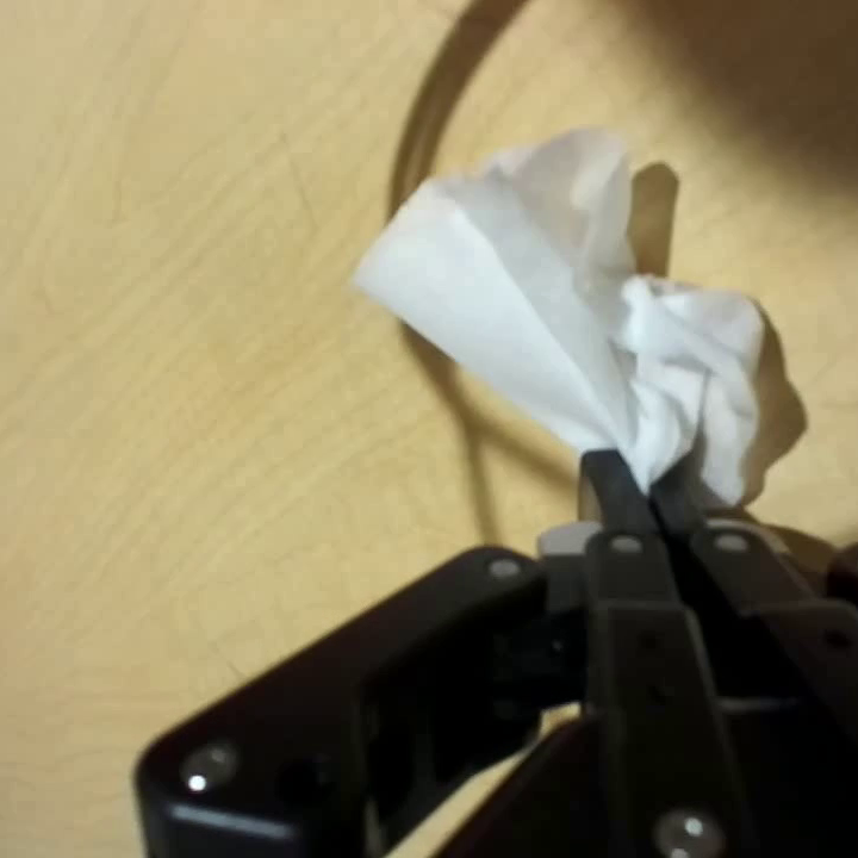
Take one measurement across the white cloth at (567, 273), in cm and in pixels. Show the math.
Physical size ~ 7.1 cm
Edge pixels: (443, 177), (756, 420)
Size in pixels = sqrt((756 - 443)**2 + (420 - 177)**2) = 396 px
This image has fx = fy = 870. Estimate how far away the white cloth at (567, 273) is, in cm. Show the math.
Distance from the camera = focal length * physical size / size in pixels = 870 * 7.1 / 396 = 15.6 cm
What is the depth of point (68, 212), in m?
0.31
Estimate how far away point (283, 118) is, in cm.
22.5
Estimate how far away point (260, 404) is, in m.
0.25
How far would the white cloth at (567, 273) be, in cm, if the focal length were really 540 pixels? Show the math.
Distance from the camera = focal length * physical size / size in pixels = 540 * 7.1 / 396 = 9.7 cm
